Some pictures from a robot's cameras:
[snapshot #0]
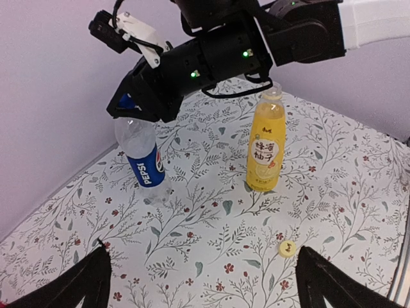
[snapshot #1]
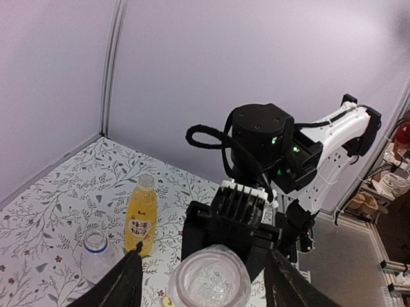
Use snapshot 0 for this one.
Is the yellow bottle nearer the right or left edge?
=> right
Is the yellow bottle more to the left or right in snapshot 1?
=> left
